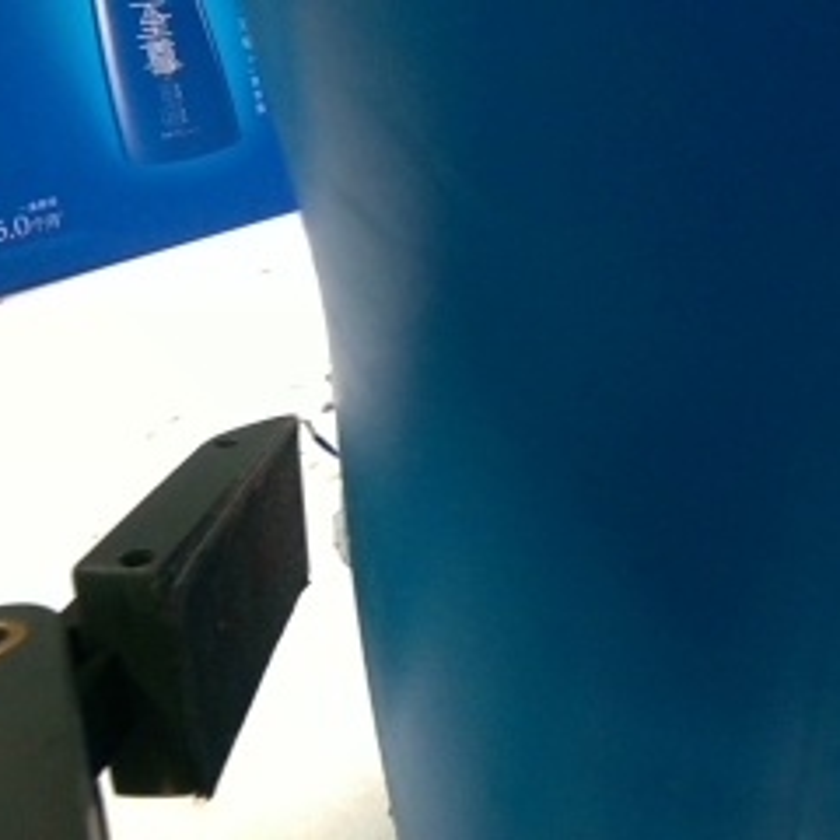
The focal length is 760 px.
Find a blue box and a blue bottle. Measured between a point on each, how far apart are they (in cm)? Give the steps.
Blue box: pixel (64, 117), depth ≈ 37.3 cm
Blue bottle: pixel (162, 64), depth ≈ 39.6 cm
Gap across the image ≈ 5.3 cm
Depth gap = 39.6 − 37.3 = 2.3 cm
Distance = √(gap across the image² + depth gap²) = √(5.3² + 2.3²) = 5.8 cm
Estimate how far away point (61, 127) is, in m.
0.374
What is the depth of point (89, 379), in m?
0.301
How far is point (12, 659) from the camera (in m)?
0.060
